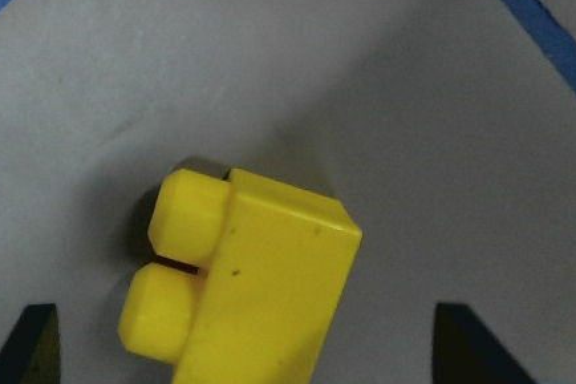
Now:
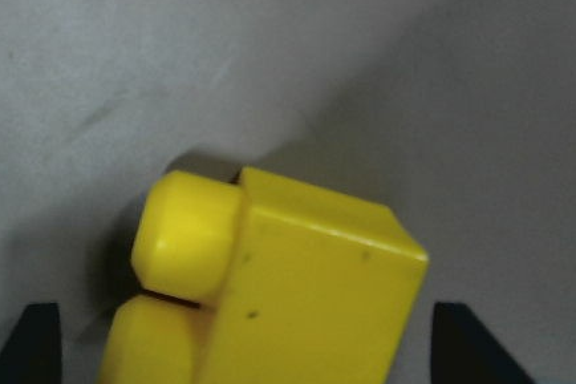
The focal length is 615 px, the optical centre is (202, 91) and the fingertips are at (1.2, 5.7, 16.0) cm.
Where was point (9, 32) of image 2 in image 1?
[60, 62]
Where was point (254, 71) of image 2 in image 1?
[241, 95]
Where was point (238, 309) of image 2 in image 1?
[225, 268]
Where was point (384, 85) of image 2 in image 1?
[337, 110]
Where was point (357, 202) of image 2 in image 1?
[316, 195]
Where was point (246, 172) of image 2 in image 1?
[234, 171]
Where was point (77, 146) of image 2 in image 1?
[107, 149]
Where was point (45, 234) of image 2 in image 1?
[81, 215]
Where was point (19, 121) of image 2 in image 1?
[64, 129]
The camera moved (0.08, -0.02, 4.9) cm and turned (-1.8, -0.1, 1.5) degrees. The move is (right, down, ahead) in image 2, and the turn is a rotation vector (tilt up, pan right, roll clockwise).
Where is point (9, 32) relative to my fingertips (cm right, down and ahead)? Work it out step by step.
Match in image 1: (60, 62)
Lens distortion: small
With the camera's turn undone = (60, 62) rotated by (1.8, 0.1, -1.5) degrees = (60, 46)
Disparity in x = 60 - 9 = 51 px
Pixels from centre = 60 - 202 = -142 px
Depth = (focal length * move right - pixels from centre * move ahead) / disparity = (615 * 0.08 - (-142) * 4.9) / 51 = (49.2 - (-695.8)) / 51 = 745 / 51 = 14.6 cm
Right of the camera = (x - centre x) * depth / focal length = (9 - 202) * 14.6 / 615 = -4.6 cm
Down from the camera = (y - centre y) * depth / focal length = (32 - 91) * 14.6 / 615 = -1.4 cm
From the fingertips = (right, down, depth) - fingertips = (-4.6, -1.4, 14.6) - (1.2, 5.7, 16.0) = (-5.8, -7.1, -1.4) cm
Between the fingers? no
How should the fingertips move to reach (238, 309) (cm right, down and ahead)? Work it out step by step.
Match in image 1: (225, 268)
Lens distortion: small
With the camera's turn undone = (225, 268) rotated by (1.8, 0.1, -1.5) degrees = (230, 247)
Disparity in y = 247 - 309 = -62 px
Pixels from centre = 247 - 91 = 156 px
Depth = (focal length * move down - pixels from centre * move ahead) / disparity = (615 * (-0.02) - 156 * 4.9) / (-62) = (-12.3 - 764.4) / (-62) = -776.7 / (-62) = 12.5 cm
Right of the camera = (x - centre x) * depth / focal length = (238 - 202) * 12.5 / 615 = 0.7 cm
Down from the camera = (y - centre y) * depth / focal length = (309 - 91) * 12.5 / 615 = 4.4 cm
From the fingertips = (right, down, depth) - fingertips = (0.7, 4.4, 12.5) - (1.2, 5.7, 16.0) = (-0.5, -1.3, -3.5) cm
Between the fingers? maybe
